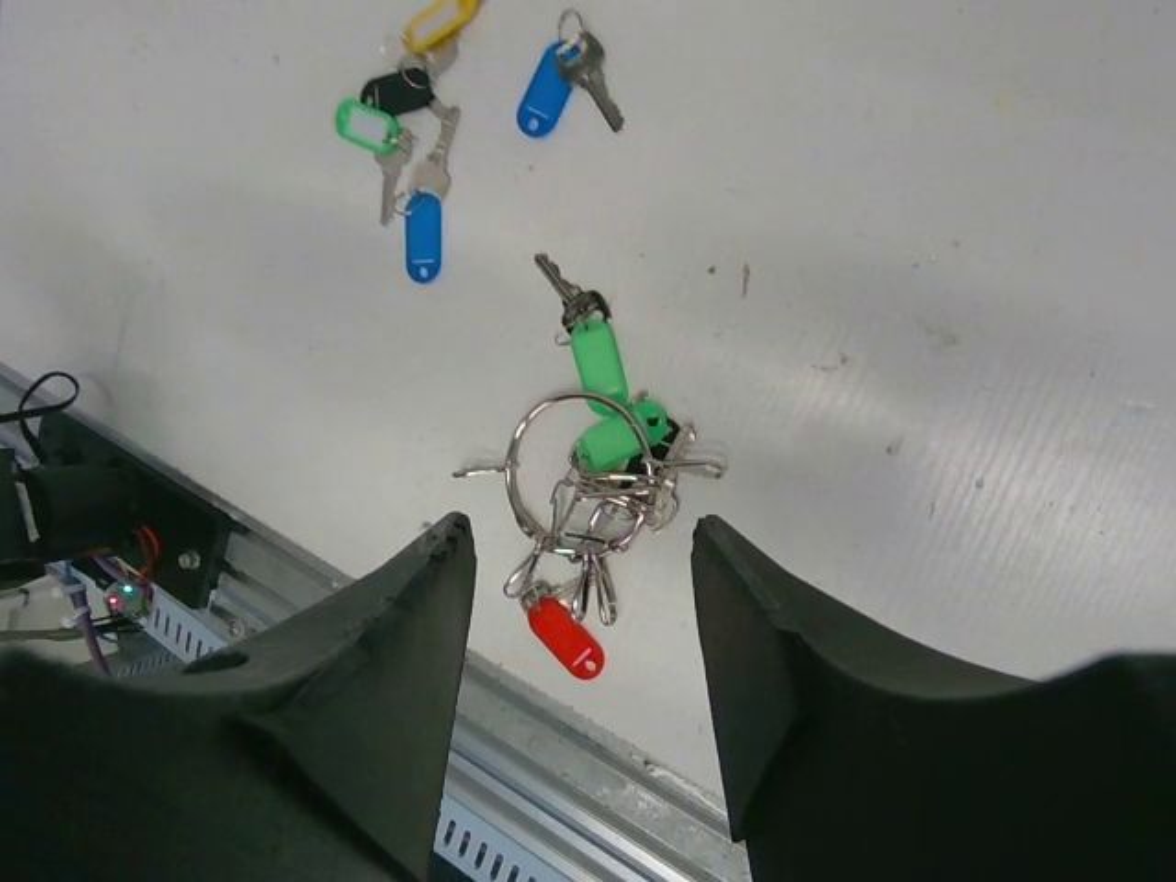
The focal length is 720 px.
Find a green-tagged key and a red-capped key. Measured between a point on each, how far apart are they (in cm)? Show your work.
Green-tagged key: at (610, 441), depth ≈ 34.9 cm
Red-capped key: at (570, 642), depth ≈ 36.6 cm
Difference across the image ≈ 10.4 cm
Depth difference = 36.6 − 34.9 = 1.7 cm
Total distance = √(difference across the image² + depth difference²) = √(10.4² + 1.7²) = 10.5 cm
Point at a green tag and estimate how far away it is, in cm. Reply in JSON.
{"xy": [361, 124], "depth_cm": 40.1}
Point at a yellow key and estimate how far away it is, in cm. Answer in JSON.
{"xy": [423, 28], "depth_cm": 38.2}
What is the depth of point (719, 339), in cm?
33.2
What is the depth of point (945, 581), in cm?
29.9
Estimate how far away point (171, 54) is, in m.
0.465
